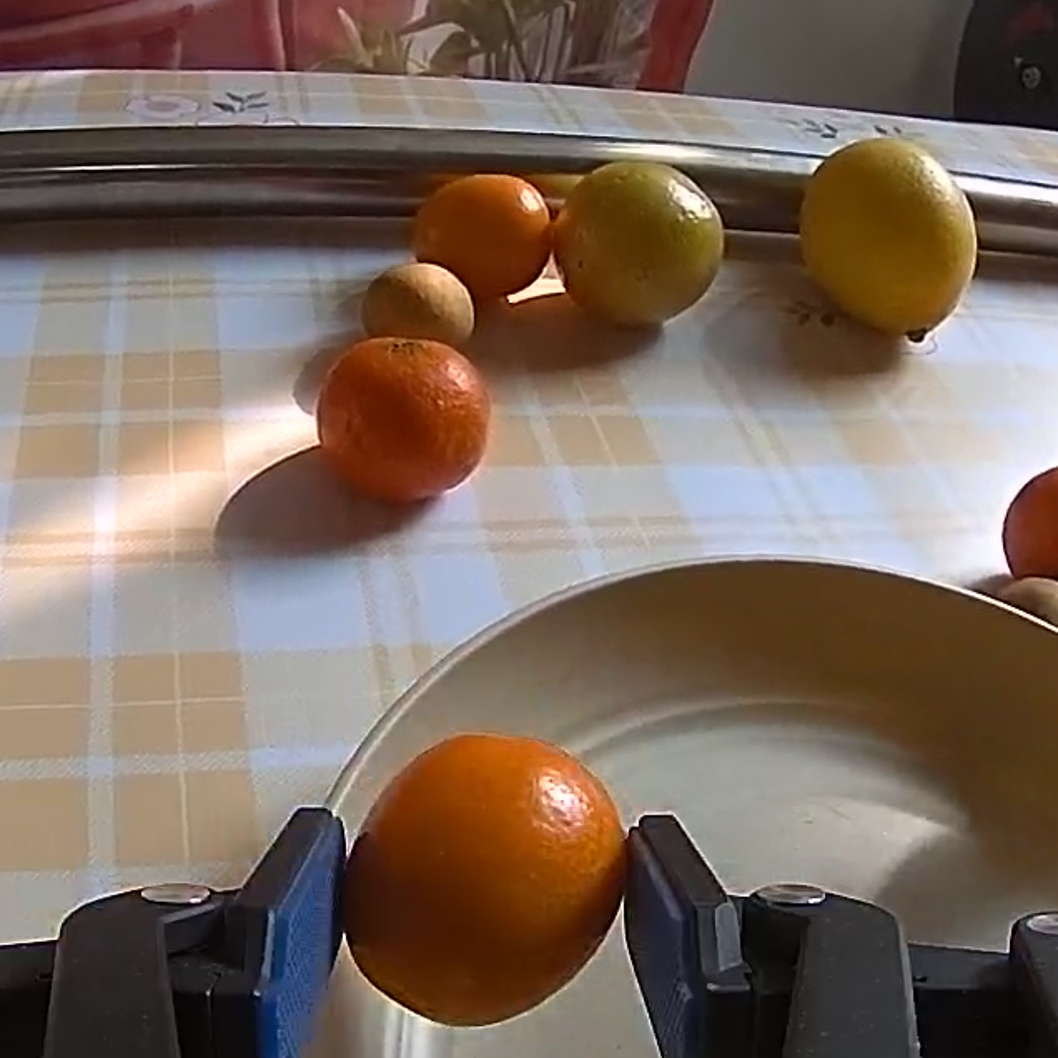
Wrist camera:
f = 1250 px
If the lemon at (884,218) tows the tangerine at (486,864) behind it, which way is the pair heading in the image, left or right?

Right.

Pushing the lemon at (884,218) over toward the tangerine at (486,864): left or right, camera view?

Left.

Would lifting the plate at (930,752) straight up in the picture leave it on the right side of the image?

Yes.

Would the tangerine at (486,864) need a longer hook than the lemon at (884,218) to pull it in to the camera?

No.

